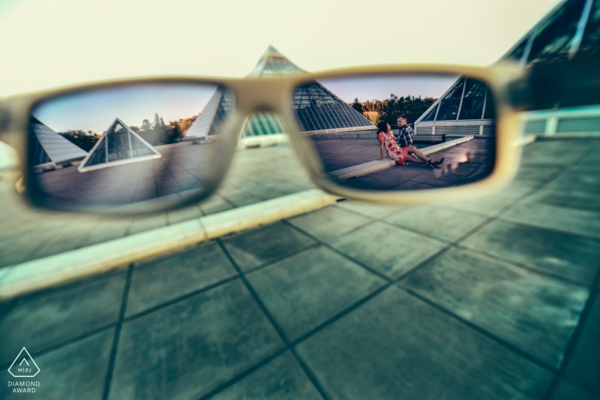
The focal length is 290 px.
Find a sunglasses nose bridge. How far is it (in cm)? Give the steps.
Location: (261, 96)
Opposite edges: (236, 98), (287, 92)
Span in pixels = √((287 − 236)² + (98 − 92)²) = 51 px
Physical span ≈ 1.3 cm
Depth = focal length × physical span / span in pixels = 290 × 1.3 / 51 = 7.4 cm
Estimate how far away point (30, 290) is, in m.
0.079
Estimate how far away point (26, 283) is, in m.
0.079
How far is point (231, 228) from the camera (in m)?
0.108
